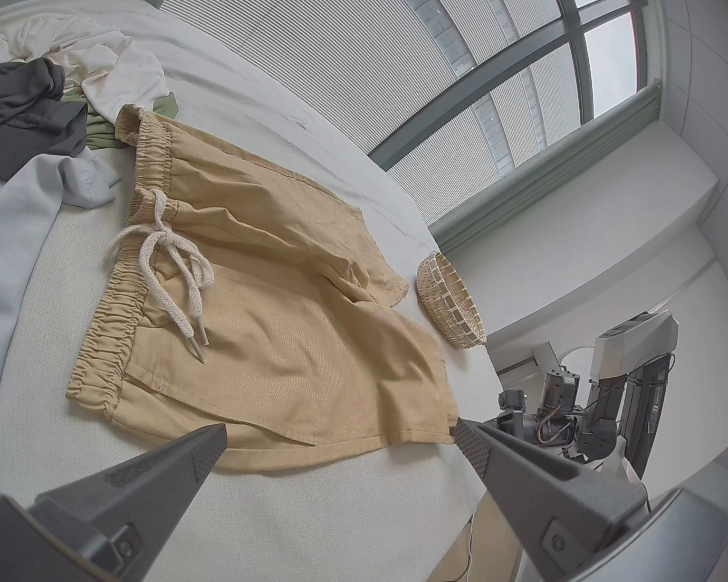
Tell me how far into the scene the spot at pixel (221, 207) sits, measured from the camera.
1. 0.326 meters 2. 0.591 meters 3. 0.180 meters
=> 3. 0.180 meters
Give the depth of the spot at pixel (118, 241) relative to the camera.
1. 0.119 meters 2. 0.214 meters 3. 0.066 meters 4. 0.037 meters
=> 1. 0.119 meters
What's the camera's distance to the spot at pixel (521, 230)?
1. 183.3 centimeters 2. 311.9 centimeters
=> 1. 183.3 centimeters
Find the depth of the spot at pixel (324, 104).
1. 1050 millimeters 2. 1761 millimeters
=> 1. 1050 millimeters
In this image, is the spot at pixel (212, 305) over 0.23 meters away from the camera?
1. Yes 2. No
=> 2. No
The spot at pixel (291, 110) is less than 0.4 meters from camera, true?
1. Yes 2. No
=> 2. No
